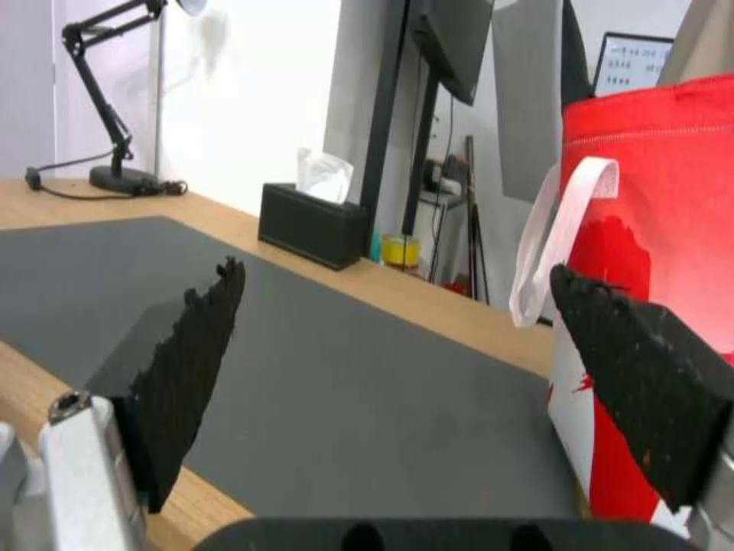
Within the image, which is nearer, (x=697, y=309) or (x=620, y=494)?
(x=697, y=309)

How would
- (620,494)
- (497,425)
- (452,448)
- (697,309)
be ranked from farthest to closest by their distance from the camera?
(497,425) → (452,448) → (620,494) → (697,309)

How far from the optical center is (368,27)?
984mm

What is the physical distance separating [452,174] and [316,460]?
2.56m

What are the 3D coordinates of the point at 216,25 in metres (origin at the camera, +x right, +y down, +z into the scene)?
(-0.395, -0.505, 1.008)

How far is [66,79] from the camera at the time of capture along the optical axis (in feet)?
4.03

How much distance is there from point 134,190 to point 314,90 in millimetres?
464

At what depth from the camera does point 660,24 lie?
2.28 metres

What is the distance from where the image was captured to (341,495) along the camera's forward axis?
1.012 feet

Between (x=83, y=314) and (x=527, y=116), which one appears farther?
(x=527, y=116)

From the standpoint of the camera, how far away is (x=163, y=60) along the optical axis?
1.10 metres

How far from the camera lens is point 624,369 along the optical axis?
0.307 ft

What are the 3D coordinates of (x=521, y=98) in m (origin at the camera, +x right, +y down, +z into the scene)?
(0.711, -0.612, 1.708)

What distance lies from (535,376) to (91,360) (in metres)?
0.56

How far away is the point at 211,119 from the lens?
3.459 feet

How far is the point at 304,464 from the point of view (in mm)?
327

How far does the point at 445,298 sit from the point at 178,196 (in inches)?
28.27

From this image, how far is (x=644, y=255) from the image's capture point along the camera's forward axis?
10.49 inches

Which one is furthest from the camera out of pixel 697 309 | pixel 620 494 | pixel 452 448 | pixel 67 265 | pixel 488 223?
pixel 488 223

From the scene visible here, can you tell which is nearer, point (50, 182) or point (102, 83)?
point (50, 182)

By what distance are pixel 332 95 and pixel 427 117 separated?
2.058ft

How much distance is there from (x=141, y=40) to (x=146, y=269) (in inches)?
31.00

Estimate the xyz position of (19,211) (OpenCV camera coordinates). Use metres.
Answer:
(-0.586, -0.085, 0.645)
